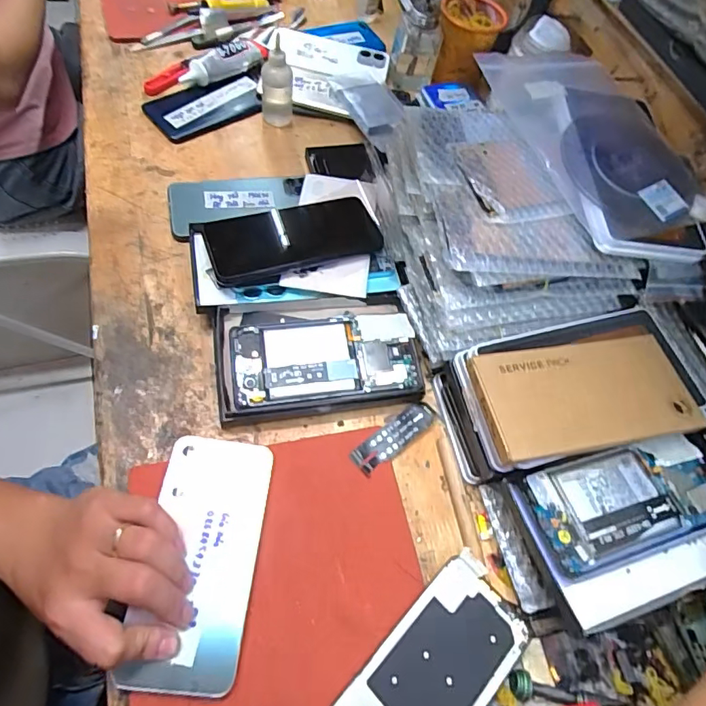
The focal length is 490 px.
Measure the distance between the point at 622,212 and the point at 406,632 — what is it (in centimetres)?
36.2

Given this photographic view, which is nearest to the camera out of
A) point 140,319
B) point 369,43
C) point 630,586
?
point 630,586

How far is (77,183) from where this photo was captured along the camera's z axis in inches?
28.79

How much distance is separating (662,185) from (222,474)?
43.7 cm

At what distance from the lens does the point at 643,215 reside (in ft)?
1.290

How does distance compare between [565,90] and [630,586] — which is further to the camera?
[565,90]

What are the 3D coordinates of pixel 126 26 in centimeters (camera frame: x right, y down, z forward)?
(-29.1, -42.0, 60.1)

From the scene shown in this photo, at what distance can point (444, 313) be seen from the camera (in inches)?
15.78

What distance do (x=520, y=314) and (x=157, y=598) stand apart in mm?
337

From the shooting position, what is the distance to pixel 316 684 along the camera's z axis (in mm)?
339

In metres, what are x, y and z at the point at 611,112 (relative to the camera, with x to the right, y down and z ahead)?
(0.241, -0.225, 0.442)

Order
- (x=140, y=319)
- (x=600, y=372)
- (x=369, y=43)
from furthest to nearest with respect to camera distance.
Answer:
(x=369, y=43), (x=140, y=319), (x=600, y=372)

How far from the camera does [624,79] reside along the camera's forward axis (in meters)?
0.501

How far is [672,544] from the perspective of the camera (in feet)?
1.198

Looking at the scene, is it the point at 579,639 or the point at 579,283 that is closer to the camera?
the point at 579,639

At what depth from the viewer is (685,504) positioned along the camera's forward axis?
0.373 m

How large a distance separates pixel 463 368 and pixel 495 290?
0.070 metres

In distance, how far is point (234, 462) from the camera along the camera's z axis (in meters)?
0.386

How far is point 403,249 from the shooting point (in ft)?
1.594

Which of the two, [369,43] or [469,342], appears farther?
[369,43]

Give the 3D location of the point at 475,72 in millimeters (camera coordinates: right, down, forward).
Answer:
(165, -381, 637)

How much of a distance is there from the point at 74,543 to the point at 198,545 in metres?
0.078

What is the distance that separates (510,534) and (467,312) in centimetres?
17.5
